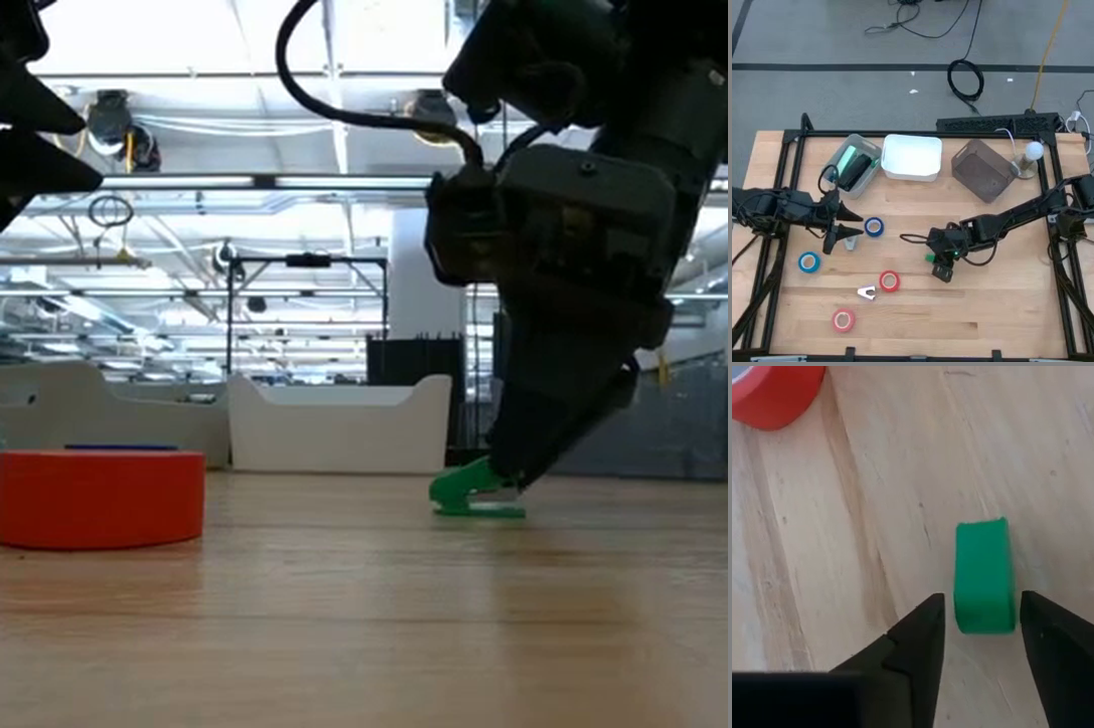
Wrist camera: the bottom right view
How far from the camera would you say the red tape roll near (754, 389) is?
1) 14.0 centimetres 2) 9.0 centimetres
1
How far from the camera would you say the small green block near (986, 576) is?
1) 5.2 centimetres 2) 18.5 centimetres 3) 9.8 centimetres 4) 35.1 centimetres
3
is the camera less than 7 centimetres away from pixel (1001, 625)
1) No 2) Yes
1
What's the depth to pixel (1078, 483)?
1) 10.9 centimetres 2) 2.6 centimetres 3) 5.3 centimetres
1
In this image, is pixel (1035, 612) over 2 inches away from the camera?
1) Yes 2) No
1
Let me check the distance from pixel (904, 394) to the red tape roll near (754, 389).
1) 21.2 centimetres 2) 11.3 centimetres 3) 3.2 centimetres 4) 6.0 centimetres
4
